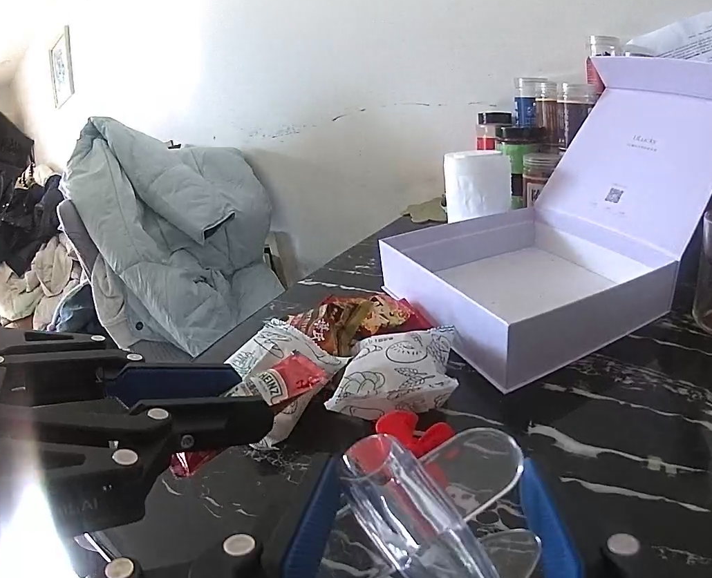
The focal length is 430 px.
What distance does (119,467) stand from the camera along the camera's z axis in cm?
8.7

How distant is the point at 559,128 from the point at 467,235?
9.44 inches

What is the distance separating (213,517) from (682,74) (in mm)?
629

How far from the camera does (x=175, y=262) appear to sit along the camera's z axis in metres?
0.85

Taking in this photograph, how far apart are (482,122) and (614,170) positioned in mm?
301

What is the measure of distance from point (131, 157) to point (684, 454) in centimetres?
105.7

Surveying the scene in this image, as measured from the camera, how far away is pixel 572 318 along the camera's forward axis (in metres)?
0.29

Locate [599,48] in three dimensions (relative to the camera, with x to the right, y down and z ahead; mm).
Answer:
(350, -395, 506)

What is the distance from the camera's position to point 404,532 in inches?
3.39

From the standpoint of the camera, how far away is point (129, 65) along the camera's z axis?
1.23m

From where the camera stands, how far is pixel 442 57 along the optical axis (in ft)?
2.33

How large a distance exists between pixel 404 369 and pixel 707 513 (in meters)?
0.21

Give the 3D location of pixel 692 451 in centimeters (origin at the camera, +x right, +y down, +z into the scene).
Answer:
(21.7, 10.0, 19.7)

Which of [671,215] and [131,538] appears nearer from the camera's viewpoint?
[131,538]

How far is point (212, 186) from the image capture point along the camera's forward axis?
0.93m

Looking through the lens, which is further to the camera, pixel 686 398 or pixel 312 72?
pixel 312 72

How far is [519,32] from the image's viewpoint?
0.61 metres

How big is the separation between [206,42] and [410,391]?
1170 millimetres

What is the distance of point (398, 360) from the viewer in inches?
10.69

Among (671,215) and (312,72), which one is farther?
(312,72)

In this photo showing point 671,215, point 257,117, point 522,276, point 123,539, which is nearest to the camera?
point 123,539

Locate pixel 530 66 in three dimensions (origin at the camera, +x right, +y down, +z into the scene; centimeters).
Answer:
(28.2, -40.4, 62.9)

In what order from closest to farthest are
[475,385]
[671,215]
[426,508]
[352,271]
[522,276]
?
[426,508] → [475,385] → [671,215] → [522,276] → [352,271]
